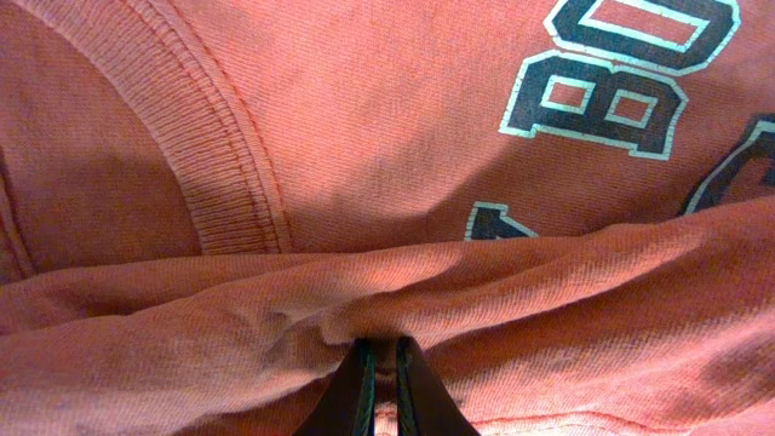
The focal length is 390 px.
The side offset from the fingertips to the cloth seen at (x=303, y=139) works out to 2 cm to the left.
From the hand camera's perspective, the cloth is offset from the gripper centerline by 5 cm up.
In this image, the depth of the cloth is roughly 9 cm.
